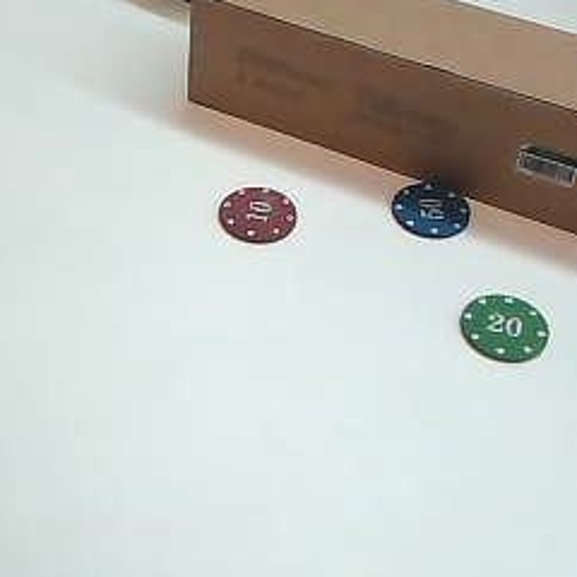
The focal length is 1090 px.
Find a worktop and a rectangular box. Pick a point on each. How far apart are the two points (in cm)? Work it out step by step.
Worktop: at (145, 484), depth ≈ 42.8 cm
Rectangular box: at (496, 109), depth ≈ 51.5 cm
Gap across the image ≈ 22.6 cm
Depth gap = 51.5 − 42.8 = 8.7 cm
Total distance = √(gap across the image² + depth gap²) = √(22.6² + 8.7²) = 24.2 cm
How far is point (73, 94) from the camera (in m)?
0.603
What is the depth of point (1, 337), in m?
0.479
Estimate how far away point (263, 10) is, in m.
0.547
